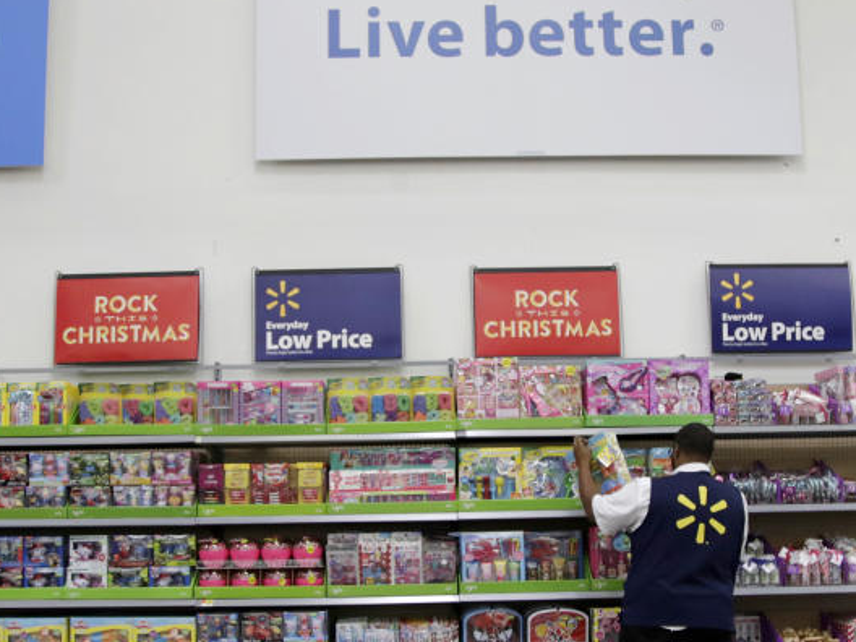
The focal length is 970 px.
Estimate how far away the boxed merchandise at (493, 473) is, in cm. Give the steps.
Opposite edges: (457, 473), (519, 473)
Real span ≈ 31.0 cm
Apparent span = 519 − 457 = 62 px
Distance from the camera = focal length × real span / apparent span = 970 × 31.0 / 62 = 485.0 cm
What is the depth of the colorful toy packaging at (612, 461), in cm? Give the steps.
Opposite edges: (599, 431), (617, 489)
Real span ≈ 27.5 cm
Apparent span = √((617 − 599)² + (489 − 431)²) = 61 px
Distance from the camera = focal length × real span / apparent span = 970 × 27.5 / 61 = 437.3 cm
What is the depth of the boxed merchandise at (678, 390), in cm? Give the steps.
Opposite edges: (647, 386), (710, 386)
Real span ≈ 32.0 cm
Apparent span = 710 − 647 = 63 px
Distance from the camera = focal length × real span / apparent span = 970 × 32.0 / 63 = 492.7 cm
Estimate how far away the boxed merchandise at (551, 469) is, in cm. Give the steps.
Opposite edges: (519, 472), (576, 472)
Real span ≈ 28.2 cm
Apparent span = 576 − 519 = 57 px
Distance from the camera = focal length × real span / apparent span = 970 × 28.2 / 57 = 479.9 cm
